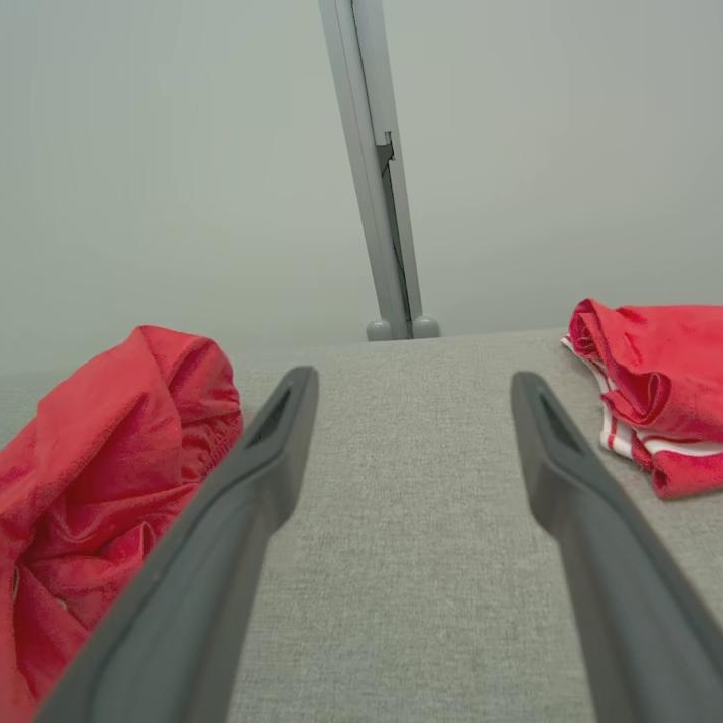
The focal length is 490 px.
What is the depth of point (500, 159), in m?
0.596
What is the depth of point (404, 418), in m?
0.325
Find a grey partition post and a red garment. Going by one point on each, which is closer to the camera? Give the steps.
Grey partition post: at (398, 277), depth: about 70.7 cm
Red garment: at (23, 540), depth: about 18.0 cm
Depths: 18.0 < 70.7
Closer to the camera: red garment
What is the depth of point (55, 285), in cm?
75.8
